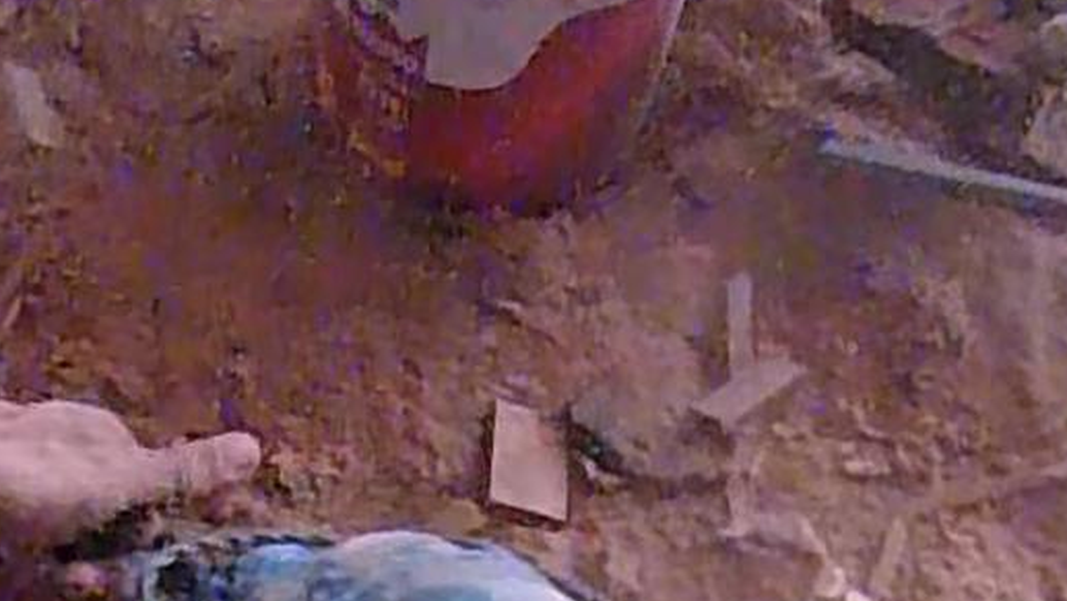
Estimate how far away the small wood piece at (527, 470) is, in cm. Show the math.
Edges: (527, 406), (527, 519)
True size: about 4.8 cm
Size in the image = 519 - 406 = 113 px
Focal length: about 1390 px
Depth = focal length * true size / size in the image = 1390 * 4.8 / 113 = 59.0 cm
